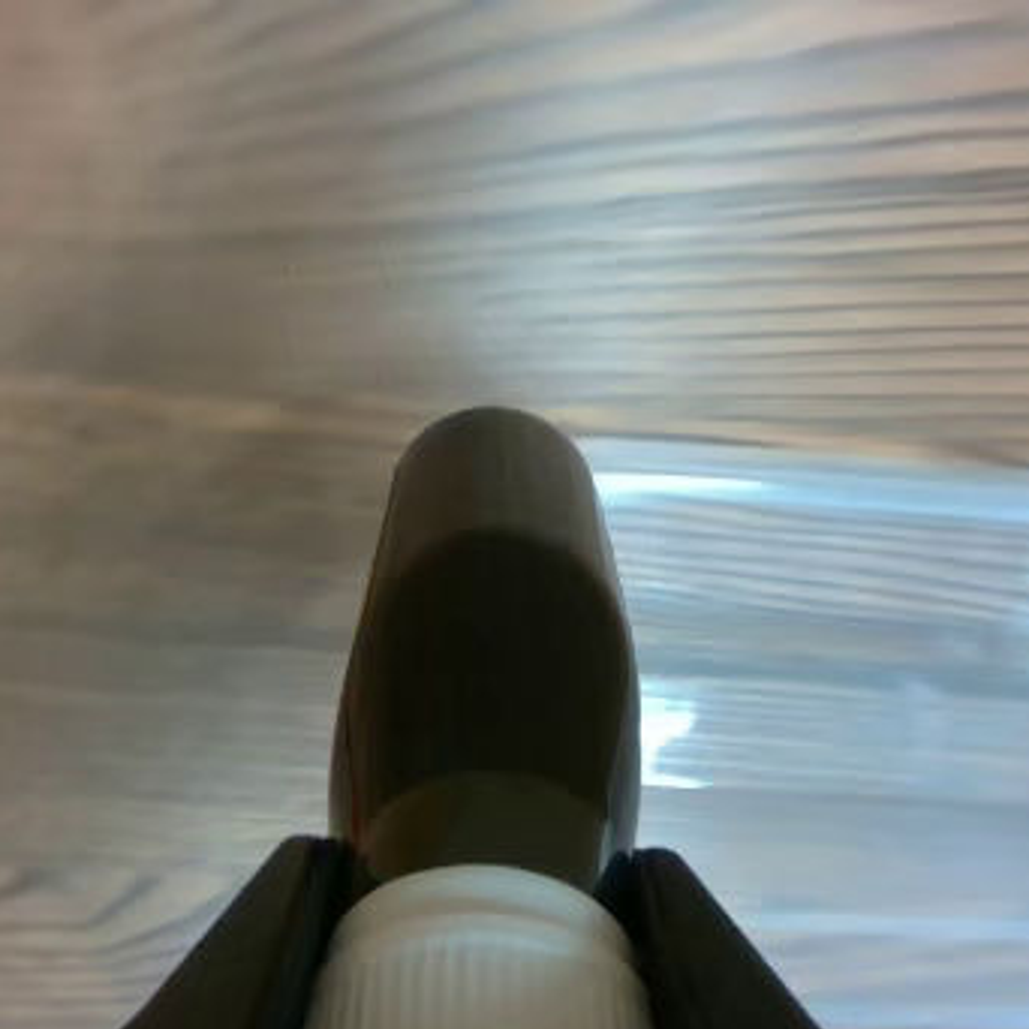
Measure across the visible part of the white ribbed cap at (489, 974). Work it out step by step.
Actual span: about 2.4 cm
Opposite edges: (320, 974), (636, 974)
Span in the image = 636 - 320 = 316 px
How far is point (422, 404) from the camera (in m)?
0.283
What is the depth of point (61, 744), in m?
0.305
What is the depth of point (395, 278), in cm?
27.3
